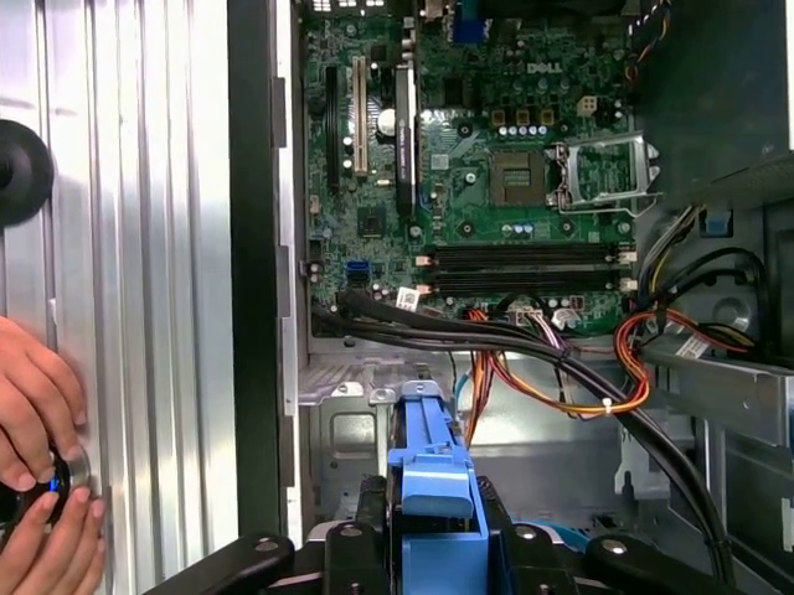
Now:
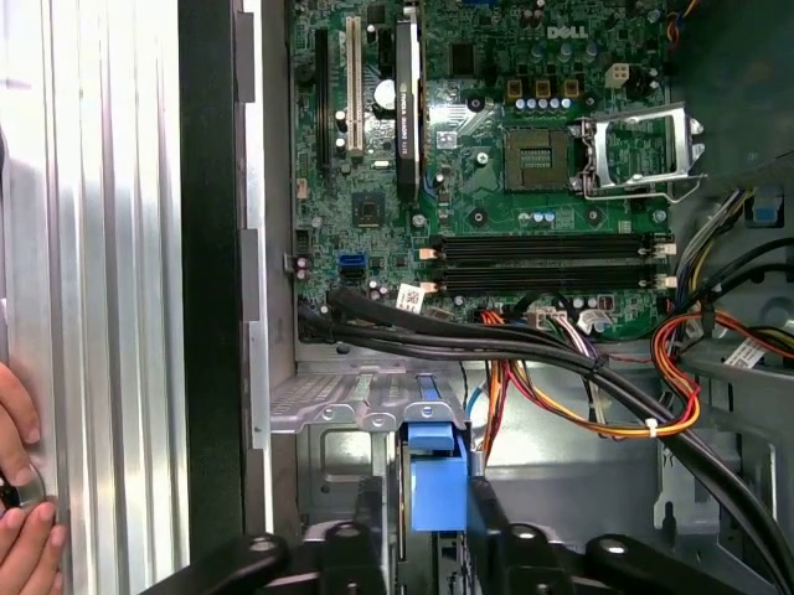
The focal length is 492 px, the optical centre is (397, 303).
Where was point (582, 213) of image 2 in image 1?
[557, 225]
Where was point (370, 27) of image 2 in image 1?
[373, 65]
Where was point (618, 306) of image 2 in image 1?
[588, 306]
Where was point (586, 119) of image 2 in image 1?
[560, 144]
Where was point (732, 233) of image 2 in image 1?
[687, 242]
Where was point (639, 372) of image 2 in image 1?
[606, 363]
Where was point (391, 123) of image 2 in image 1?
[391, 148]
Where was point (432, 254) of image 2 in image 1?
[426, 261]
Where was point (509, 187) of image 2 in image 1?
[493, 203]
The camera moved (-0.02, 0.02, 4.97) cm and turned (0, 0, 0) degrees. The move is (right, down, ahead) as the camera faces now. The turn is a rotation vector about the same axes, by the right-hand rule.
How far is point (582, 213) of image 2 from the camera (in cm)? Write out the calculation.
Match in image 1: (557, 225)
Lens distortion: small
Without the rotation = (557, 225) rotated by (0, 0, 0) degrees = (557, 225)
Parallax in x = 557 - 582 = -25 px
Pixels from centre = 557 - 397 = 160 px
Depth = (focal length * move right - pixels from centre * move ahead) / parallax = (492 * (-0.02) - 160 * 4.97) / (-25) = (-9.84 - 795.2) / (-25) = -805.04 / (-25) = 32.2 cm
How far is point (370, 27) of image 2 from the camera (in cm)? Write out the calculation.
Match in image 1: (373, 65)
Lens distortion: small
Without the rotation = (373, 65) rotated by (0, 0, 0) degrees = (373, 65)
Parallax in y = 65 - 27 = 38 px
Pixels from centre = 65 - 303 = -238 px
Depth = (focal length * move down - pixels from centre * move ahead) / parallax = (492 * 0.02 - (-238) * 4.97) / 38 = (9.84 - (-1182.86)) / 38 = 1192.7 / 38 = 31.4 cm
